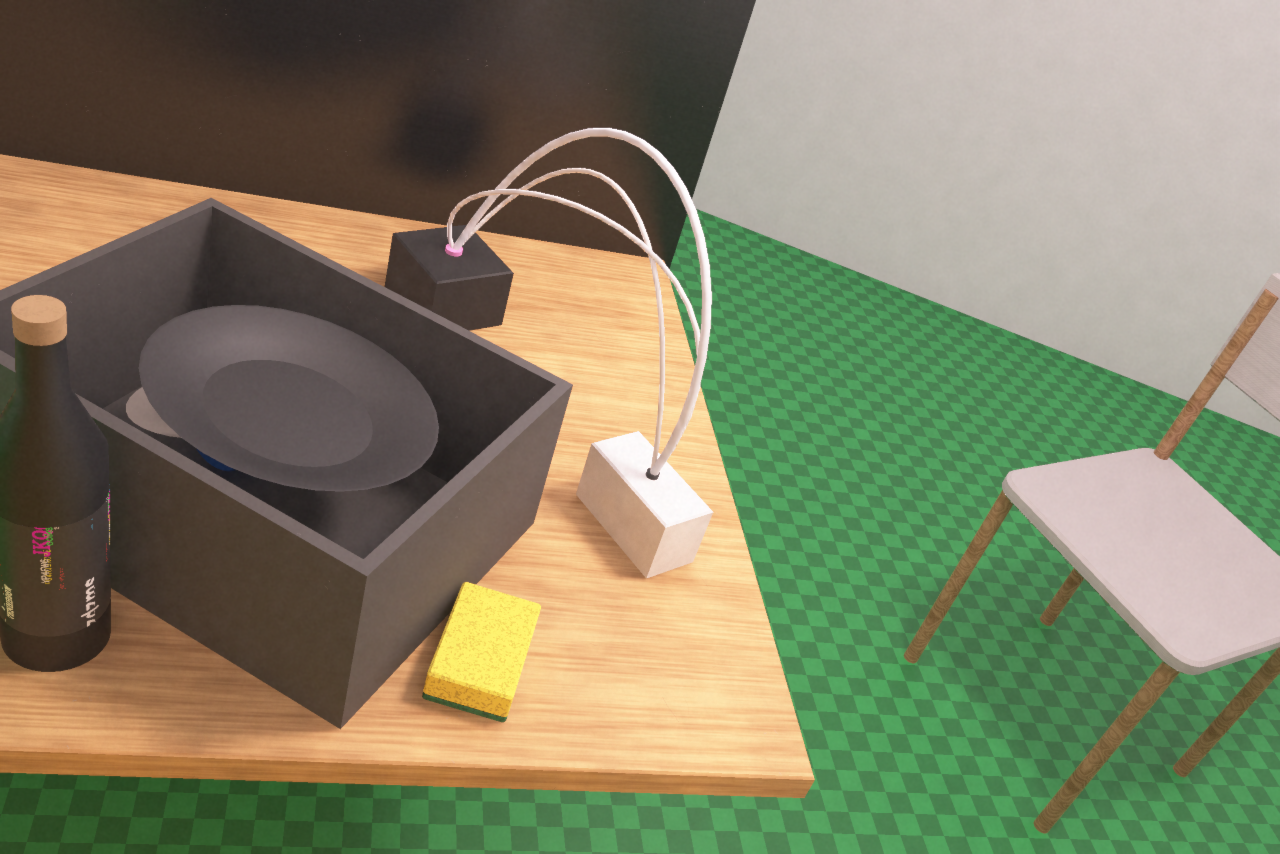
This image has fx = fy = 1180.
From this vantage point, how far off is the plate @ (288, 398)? 39.0 inches.
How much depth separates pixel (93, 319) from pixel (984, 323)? Around 94.4 inches, I think.
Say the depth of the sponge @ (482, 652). The depth is 37.5 inches.
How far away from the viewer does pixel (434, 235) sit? Its depth is about 53.2 inches.
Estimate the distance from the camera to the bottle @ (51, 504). About 30.5 inches from the camera.
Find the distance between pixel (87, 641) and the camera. Approximately 34.4 inches.
